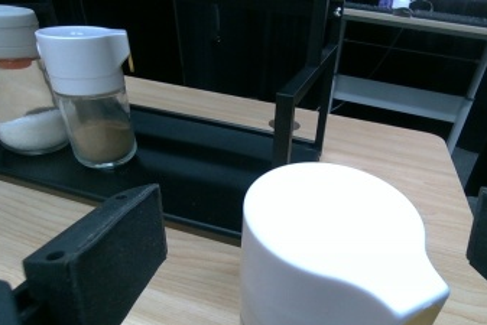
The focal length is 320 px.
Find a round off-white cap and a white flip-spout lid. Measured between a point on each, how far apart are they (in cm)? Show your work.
Round off-white cap: at (9, 23), depth ≈ 27.0 cm
White flip-spout lid: at (84, 52), depth ≈ 25.9 cm
Difference in the image plane ≈ 7.7 cm
Depth difference = 27.0 - 25.9 = 1.1 cm
Distance = √(difference in the image plane² + depth difference²) = √(7.7² + 1.1²) = 7.8 cm
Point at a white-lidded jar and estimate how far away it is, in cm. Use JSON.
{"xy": [25, 111], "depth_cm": 30.7}
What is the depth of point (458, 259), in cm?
27.3
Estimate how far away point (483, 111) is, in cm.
172.9
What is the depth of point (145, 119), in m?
0.43
